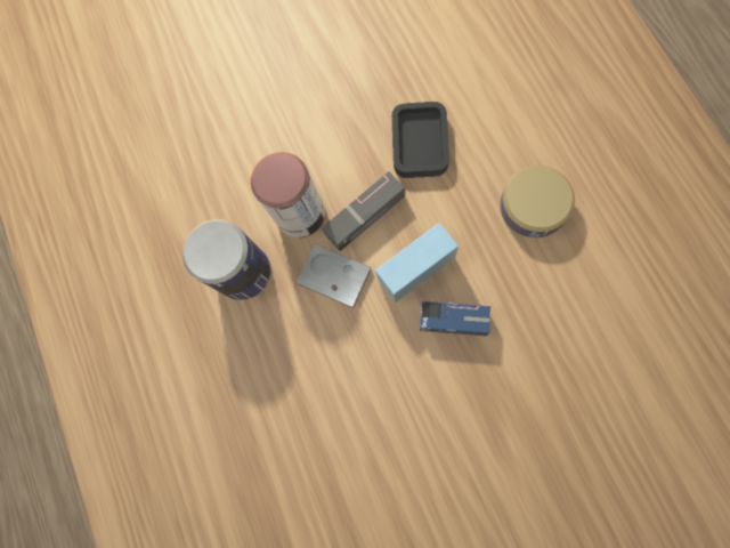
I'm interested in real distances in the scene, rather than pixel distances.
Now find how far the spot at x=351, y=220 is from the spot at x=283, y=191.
11cm.
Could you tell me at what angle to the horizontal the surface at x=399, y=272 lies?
0 degrees.
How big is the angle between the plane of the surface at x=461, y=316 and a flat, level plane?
0 degrees.
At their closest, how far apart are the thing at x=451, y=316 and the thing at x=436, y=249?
2cm.
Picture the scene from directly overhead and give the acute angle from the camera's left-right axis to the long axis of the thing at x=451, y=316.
5 degrees.
